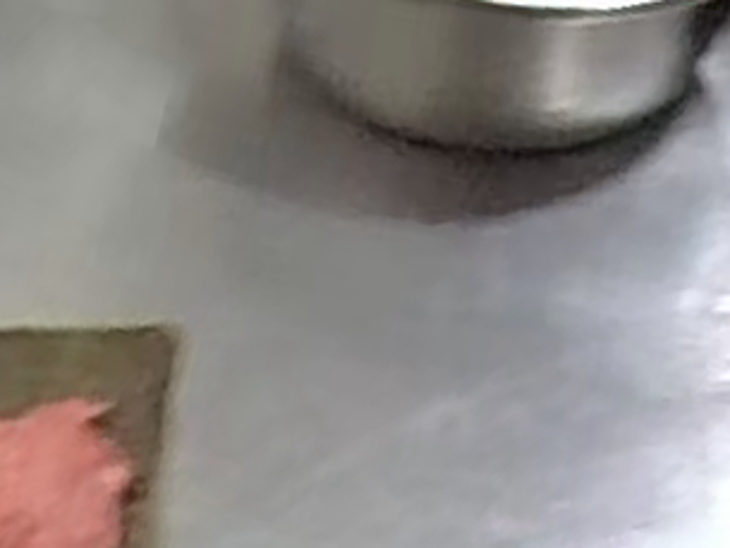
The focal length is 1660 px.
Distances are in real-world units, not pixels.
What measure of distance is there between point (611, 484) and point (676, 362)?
0.074 m

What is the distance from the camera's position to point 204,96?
82.6cm

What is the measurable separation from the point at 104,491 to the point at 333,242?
160mm

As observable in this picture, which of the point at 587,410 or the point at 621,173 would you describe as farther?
the point at 621,173

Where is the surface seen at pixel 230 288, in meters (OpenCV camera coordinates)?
(-0.056, 0.006, 0.707)

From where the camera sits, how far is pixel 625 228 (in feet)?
2.480

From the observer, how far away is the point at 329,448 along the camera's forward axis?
0.656 meters

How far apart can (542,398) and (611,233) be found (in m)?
0.110

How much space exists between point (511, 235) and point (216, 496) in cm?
18.7

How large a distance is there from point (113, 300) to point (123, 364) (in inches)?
2.28

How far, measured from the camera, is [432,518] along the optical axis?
630 mm

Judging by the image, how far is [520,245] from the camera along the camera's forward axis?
736mm

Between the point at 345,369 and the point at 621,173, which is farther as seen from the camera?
the point at 621,173

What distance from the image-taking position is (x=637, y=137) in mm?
803

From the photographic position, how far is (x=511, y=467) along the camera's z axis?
0.650 metres

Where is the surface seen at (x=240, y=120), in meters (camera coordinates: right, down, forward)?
(-0.062, -0.076, 0.825)

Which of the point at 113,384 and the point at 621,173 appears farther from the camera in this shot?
the point at 621,173

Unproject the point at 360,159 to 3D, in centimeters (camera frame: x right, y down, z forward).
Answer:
(-0.2, -5.6, 80.8)

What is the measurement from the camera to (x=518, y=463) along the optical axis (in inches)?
25.70

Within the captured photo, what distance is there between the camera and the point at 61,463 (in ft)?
2.012

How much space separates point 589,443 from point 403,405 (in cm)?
7.6
